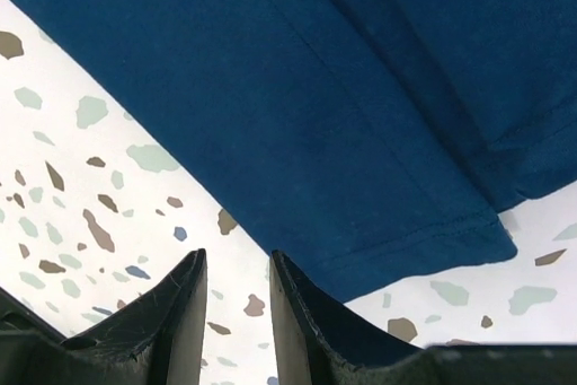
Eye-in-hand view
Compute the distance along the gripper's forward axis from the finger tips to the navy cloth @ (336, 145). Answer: ~4.9 cm
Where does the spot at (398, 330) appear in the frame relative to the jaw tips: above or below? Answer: below
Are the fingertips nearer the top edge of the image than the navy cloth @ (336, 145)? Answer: no
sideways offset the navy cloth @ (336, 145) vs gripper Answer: right by 3.9 cm
